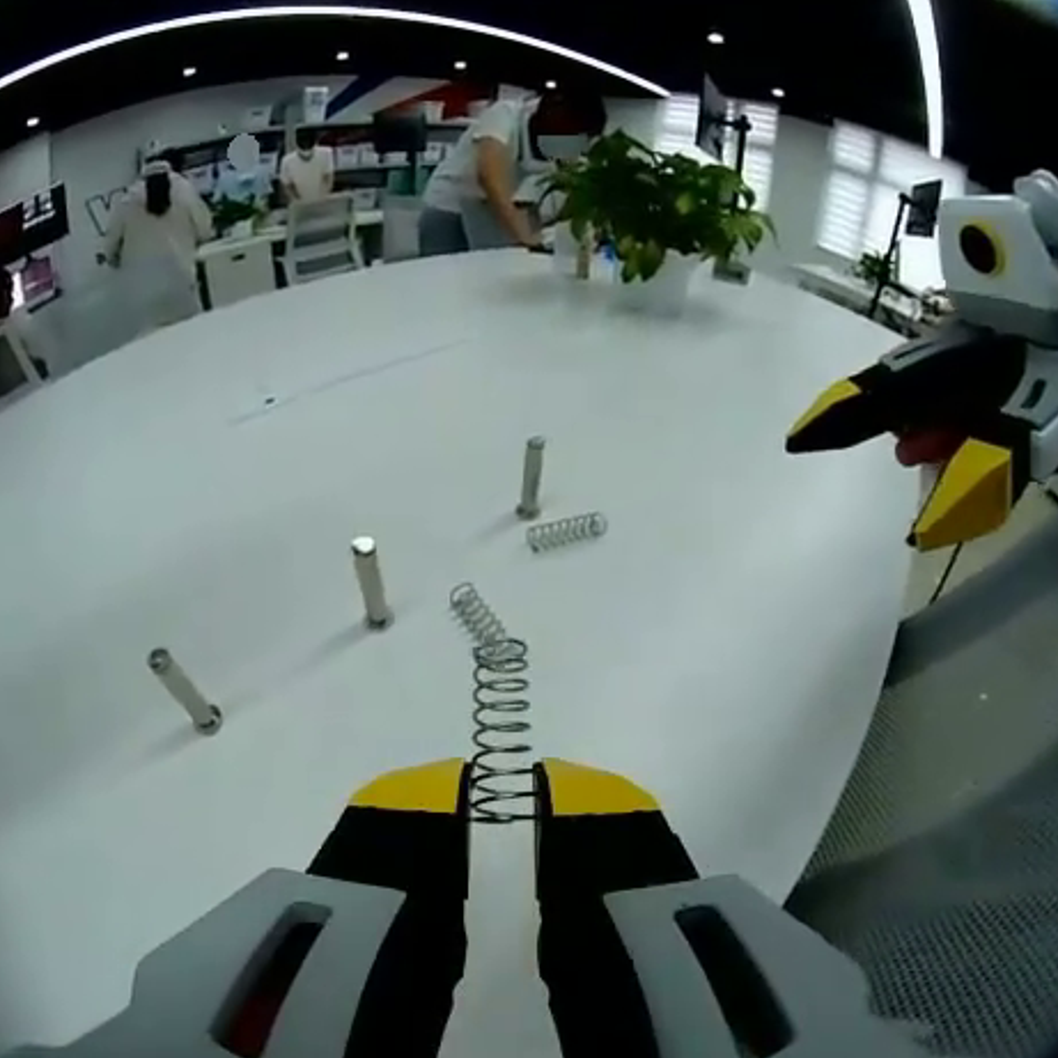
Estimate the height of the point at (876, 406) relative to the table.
Its height is 15.0 centimeters.
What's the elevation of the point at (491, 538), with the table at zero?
It's 0.0 centimeters up.
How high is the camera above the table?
It's 21.5 centimeters up.
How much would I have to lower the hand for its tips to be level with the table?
The tips are 9.4 centimeters up.
